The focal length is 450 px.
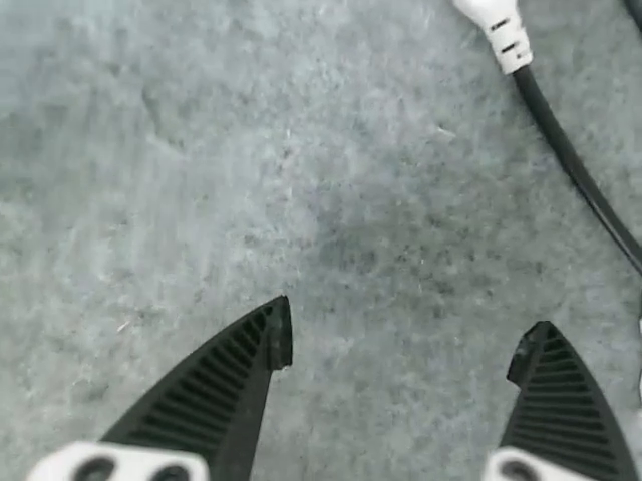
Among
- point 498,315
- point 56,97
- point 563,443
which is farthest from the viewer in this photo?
point 498,315

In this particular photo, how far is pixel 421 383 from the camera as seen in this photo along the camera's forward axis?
0.159m

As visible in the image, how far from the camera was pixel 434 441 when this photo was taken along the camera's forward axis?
16.3 cm

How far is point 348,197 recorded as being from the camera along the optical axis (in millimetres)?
147

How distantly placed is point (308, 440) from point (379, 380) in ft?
0.107

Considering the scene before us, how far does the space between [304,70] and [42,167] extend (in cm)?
8.5

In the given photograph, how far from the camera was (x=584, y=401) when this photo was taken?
0.089 metres

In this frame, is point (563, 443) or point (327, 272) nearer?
point (563, 443)

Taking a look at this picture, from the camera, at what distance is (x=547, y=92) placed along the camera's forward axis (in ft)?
0.482

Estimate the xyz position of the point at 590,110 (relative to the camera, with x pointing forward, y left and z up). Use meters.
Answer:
(0.149, -0.089, 0.041)

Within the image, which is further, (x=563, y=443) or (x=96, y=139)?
(x=96, y=139)

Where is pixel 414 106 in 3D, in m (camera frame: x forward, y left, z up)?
(0.144, -0.031, 0.041)

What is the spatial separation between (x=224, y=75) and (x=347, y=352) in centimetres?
9.8

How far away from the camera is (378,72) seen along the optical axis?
14.1 centimetres

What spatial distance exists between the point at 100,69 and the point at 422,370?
0.462 feet

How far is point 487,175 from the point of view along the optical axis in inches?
5.89

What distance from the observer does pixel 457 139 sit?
0.482ft
